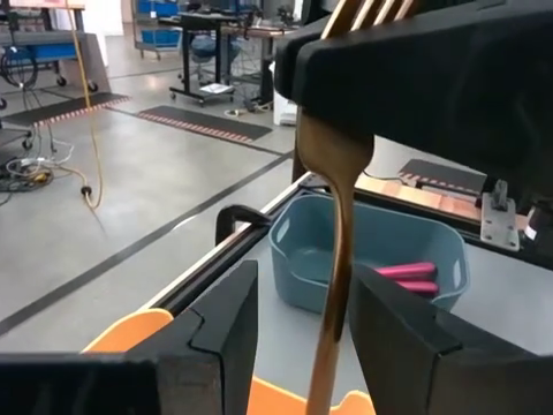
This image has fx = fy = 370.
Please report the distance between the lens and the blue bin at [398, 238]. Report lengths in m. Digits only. 0.47
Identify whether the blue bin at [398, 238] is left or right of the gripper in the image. right
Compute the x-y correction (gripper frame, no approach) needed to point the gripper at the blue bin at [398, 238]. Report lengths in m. right by 0.15, down by 0.14
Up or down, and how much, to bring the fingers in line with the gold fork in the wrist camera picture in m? up by 0.04
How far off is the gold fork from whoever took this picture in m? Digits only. 0.08
